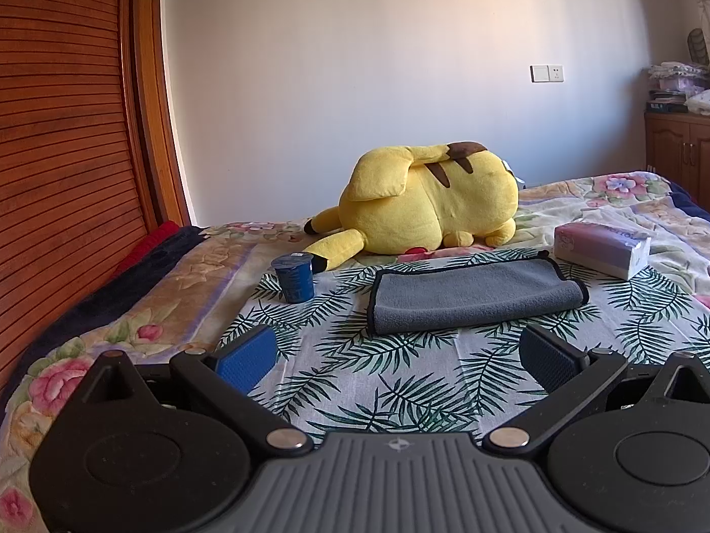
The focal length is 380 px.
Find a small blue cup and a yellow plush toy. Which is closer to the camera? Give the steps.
Small blue cup: pixel (294, 268), depth ≈ 55.2 cm
Yellow plush toy: pixel (403, 199), depth ≈ 74.3 cm
Comparison: 55.2 < 74.3
Answer: small blue cup
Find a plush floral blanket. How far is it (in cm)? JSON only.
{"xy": [190, 309], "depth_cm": 57.1}
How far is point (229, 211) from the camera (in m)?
1.839
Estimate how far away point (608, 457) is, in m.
0.048
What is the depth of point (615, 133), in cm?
168.3
